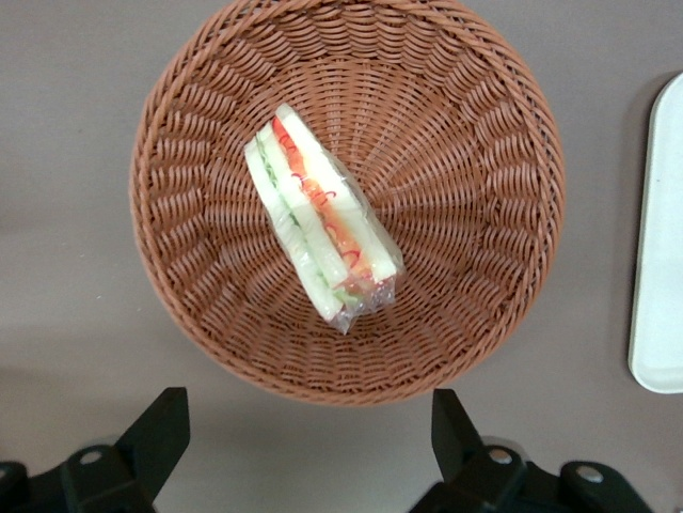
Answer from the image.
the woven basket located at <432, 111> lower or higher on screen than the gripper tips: higher
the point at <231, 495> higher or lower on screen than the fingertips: lower
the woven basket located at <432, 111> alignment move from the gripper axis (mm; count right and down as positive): (76, -136)
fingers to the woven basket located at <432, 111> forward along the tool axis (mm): 157
